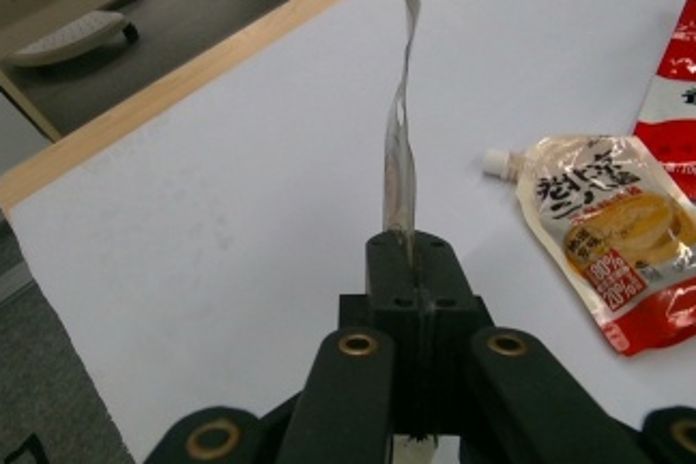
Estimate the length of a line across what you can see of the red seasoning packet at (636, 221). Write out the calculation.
Real size ≈ 8.8 cm
Endpoints: (565, 272), (679, 191)
Apparent size = √((679 - 565)² + (272 - 191)²) = 140 px
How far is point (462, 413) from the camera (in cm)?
8.1
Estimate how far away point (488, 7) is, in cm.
46.0
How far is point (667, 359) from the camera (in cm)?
24.9
